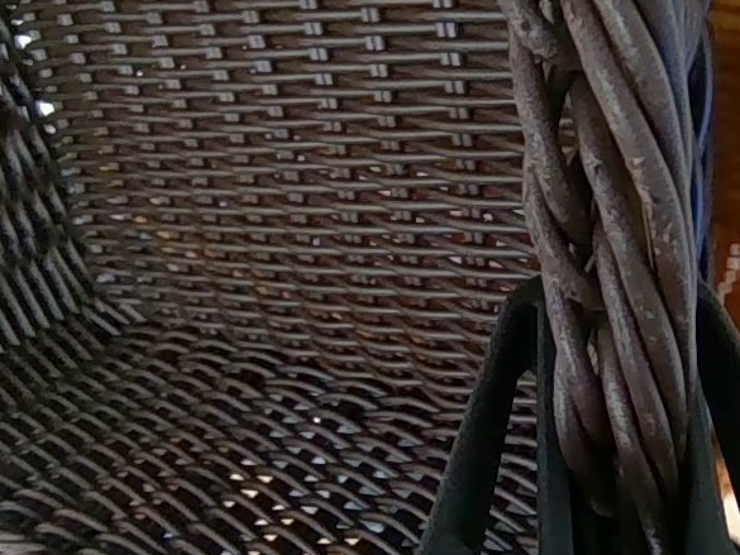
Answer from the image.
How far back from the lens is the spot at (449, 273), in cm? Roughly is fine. 23
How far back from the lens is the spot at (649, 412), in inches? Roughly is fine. 3
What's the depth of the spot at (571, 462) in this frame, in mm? 96
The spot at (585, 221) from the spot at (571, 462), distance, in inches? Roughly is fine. 1
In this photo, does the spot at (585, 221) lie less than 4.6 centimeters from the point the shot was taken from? No
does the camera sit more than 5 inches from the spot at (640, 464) No
